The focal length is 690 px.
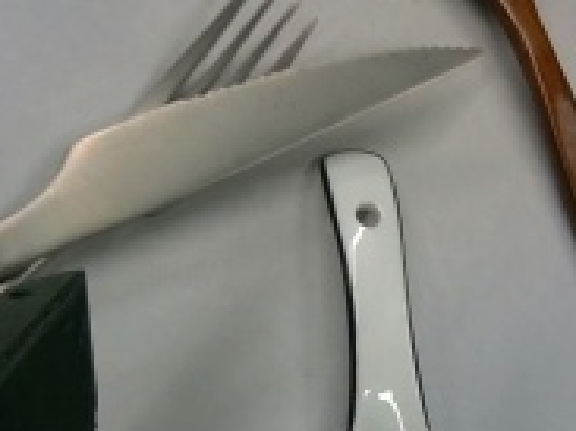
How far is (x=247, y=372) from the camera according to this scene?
158mm

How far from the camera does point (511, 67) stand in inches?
7.52

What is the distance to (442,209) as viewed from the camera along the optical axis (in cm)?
17.7

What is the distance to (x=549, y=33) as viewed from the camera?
0.196m

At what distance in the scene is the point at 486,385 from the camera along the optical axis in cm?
16.6

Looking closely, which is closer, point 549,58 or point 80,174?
point 80,174

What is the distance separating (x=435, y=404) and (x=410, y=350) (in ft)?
0.061

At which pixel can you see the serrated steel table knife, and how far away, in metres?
(155,168), 0.152 metres

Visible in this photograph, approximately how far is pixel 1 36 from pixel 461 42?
11.9cm

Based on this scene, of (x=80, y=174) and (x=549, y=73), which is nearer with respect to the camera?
(x=80, y=174)

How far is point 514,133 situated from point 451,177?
0.075ft

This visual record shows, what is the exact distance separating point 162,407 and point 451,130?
10.2 centimetres

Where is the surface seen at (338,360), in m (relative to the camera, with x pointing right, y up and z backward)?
(0.012, -0.035, -0.162)

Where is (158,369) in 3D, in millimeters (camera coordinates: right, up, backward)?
(-30, -36, -155)

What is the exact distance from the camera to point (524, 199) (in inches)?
7.13

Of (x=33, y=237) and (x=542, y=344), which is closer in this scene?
(x=33, y=237)

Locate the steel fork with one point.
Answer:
[165,89]

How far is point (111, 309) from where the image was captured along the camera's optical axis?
0.157m

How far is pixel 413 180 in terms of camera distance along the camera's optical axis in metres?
0.178
